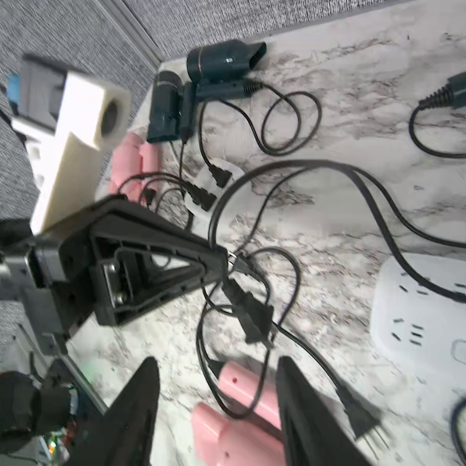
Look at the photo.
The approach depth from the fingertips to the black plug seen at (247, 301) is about 6.7 centimeters.
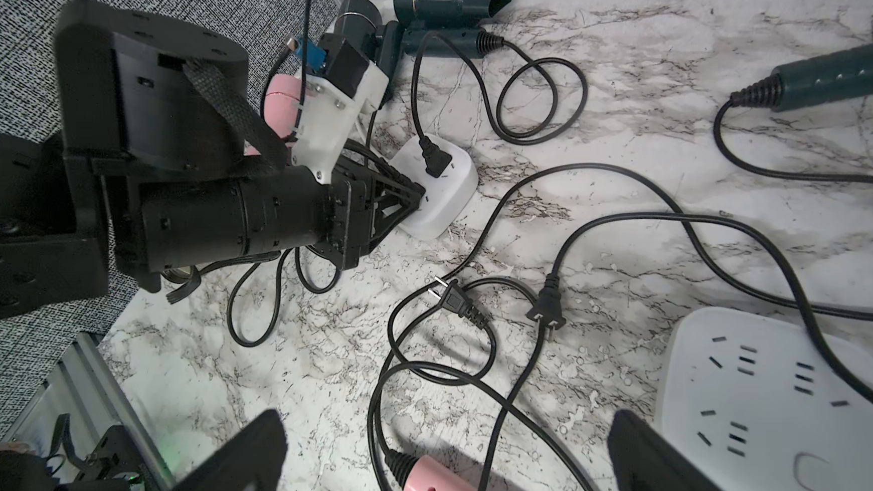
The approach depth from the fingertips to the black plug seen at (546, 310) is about 15.4 centimeters.
